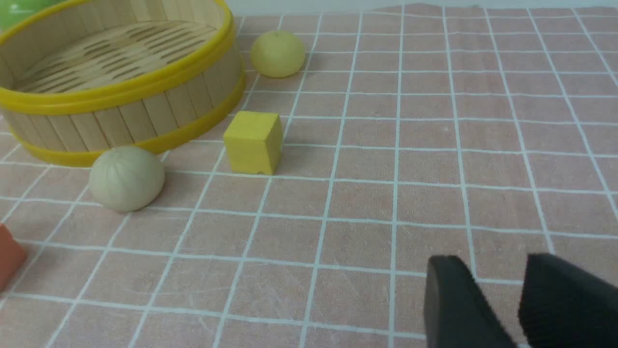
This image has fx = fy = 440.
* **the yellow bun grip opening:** 0.056 m
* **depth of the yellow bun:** 0.428 m
